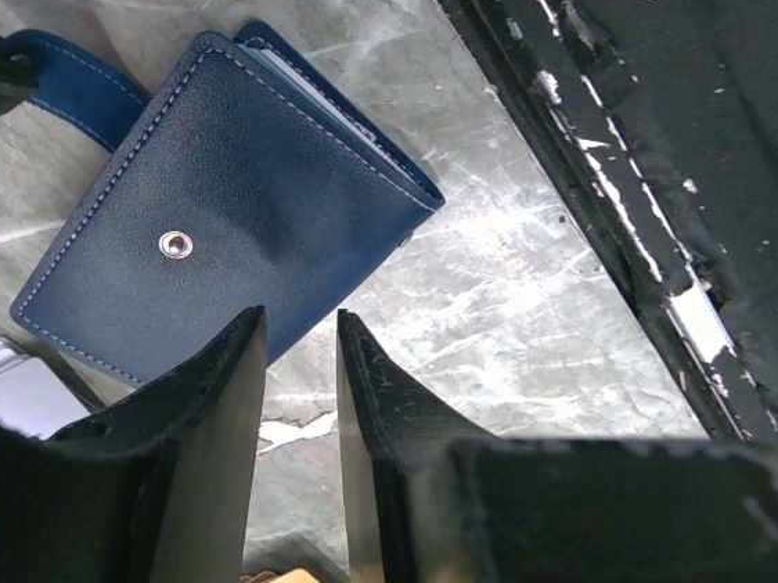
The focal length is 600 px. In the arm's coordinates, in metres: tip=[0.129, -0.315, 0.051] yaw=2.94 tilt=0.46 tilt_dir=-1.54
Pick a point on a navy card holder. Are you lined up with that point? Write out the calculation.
Navy card holder: pixel (252, 216)
Going straight down, the gripper lands at: (314, 279)
Error right in the image: about -0.016 m
Error up in the image: about 0.020 m
Image right, in the arm's axes = (cos(yaw), sin(yaw)) = (cos(2.94), sin(2.94)) = (-0.980, 0.200)
Image up, in the arm's axes = (-sin(yaw), cos(yaw)) = (-0.200, -0.980)
Move = error right * image right + error up * image up = -0.016 * (-0.980, 0.200) + 0.020 * (-0.200, -0.980) = (0.012, -0.023) m
Goal = tip + move = (0.129, -0.315) + (0.012, -0.023) = (0.141, -0.338) m
Distance to move = sqrt(0.012^2 + (-0.023)^2) = 0.026 m
Lined up (within 0.02 m)? 0.026 >= 0.02, so no
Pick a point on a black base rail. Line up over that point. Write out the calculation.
Black base rail: pixel (640, 126)
Going straight down, the gripper lands at: (314, 279)
Error right in the image: about 0.087 m
Error up in the image: about 0.043 m
Image right, in the arm's axes = (cos(yaw), sin(yaw)) = (cos(2.94), sin(2.94)) = (-0.980, 0.200)
Image up, in the arm's axes = (-sin(yaw), cos(yaw)) = (-0.200, -0.980)
Move = error right * image right + error up * image up = 0.087 * (-0.980, 0.200) + 0.043 * (-0.200, -0.980) = (-0.094, -0.025) m
Goal = tip + move = (0.129, -0.315) + (-0.094, -0.025) = (0.035, -0.340) m
Distance to move = sqrt((-0.094)^2 + (-0.025)^2) = 0.097 m
Lined up to begin with (within 0.02 m)? 0.097 >= 0.02, so no
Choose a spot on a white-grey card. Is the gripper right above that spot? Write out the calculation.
White-grey card: pixel (10, 389)
Going straight down, the gripper lands at: (314, 279)
Error right in the image: about -0.114 m
Error up in the image: about -0.058 m
Image right, in the arm's axes = (cos(yaw), sin(yaw)) = (cos(2.94), sin(2.94)) = (-0.980, 0.200)
Image up, in the arm's axes = (-sin(yaw), cos(yaw)) = (-0.200, -0.980)
Move = error right * image right + error up * image up = -0.114 * (-0.980, 0.200) + (-0.058) * (-0.200, -0.980) = (0.123, 0.034) m
Goal = tip + move = (0.129, -0.315) + (0.123, 0.034) = (0.252, -0.281) m
Distance to move = sqrt(0.123^2 + 0.034^2) = 0.128 m
Lined up (within 0.02 m)? 0.128 >= 0.02, so no
